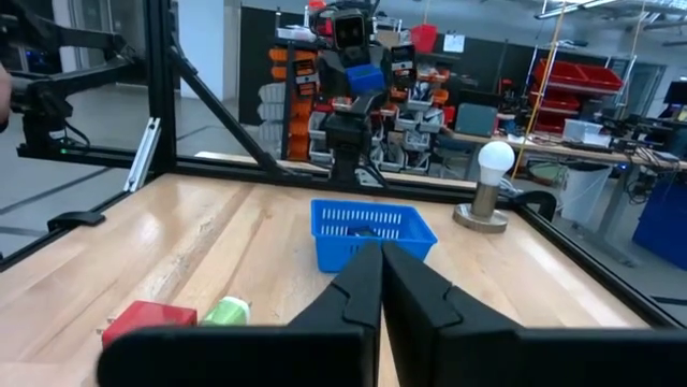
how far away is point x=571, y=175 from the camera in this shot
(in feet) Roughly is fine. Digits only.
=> 10
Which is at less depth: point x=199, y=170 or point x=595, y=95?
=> point x=199, y=170
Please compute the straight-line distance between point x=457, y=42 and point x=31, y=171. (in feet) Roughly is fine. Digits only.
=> 14
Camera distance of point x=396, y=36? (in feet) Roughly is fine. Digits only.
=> 7
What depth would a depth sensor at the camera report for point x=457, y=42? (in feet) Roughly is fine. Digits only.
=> 13
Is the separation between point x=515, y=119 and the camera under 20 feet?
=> Yes.
